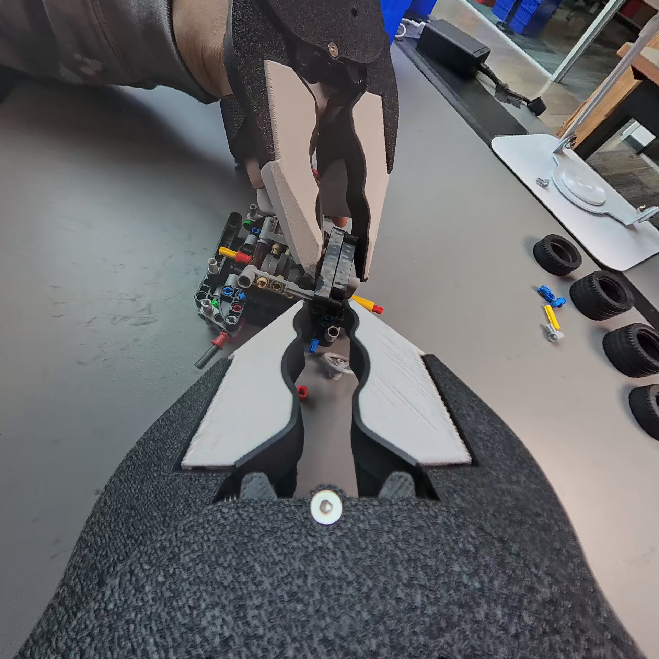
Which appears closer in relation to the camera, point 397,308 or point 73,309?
point 73,309

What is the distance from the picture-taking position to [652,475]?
198mm

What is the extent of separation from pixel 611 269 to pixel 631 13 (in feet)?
20.619

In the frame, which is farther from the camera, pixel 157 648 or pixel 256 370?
pixel 256 370

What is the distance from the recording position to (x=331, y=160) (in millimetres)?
178

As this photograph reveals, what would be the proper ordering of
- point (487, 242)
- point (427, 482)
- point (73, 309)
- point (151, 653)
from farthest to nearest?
1. point (487, 242)
2. point (73, 309)
3. point (427, 482)
4. point (151, 653)

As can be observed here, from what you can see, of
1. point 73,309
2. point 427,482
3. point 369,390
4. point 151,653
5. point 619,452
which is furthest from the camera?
point 619,452

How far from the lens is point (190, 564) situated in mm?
45

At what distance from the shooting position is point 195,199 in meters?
0.207

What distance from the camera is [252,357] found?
9.4 cm

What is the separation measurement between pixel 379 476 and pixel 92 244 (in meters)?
0.210

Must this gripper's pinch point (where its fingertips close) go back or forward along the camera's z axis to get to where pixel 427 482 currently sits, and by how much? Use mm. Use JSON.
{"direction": "back", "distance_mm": 92}

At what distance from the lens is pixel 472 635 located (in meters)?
0.038

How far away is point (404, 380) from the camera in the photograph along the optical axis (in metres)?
0.086

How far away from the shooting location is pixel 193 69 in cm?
17.0

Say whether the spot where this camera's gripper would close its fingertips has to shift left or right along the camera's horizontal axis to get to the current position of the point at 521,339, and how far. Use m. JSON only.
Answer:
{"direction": "right", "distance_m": 0.157}

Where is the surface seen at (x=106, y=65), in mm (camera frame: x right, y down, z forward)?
(-156, -185, 193)

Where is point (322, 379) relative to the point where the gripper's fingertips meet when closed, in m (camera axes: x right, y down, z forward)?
(-0.005, 0.045, 0.018)

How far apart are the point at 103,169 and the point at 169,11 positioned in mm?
105

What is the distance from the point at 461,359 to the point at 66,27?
343 millimetres

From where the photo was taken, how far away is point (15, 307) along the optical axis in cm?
14.6

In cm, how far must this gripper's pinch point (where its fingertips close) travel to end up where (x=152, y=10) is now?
19.7

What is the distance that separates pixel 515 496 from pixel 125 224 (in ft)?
0.785

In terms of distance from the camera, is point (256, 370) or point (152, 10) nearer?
point (256, 370)

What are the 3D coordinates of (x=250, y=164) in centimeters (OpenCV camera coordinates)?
(-4.4, -9.1, 15.3)

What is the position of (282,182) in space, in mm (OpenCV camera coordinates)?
(-22, -70, 132)
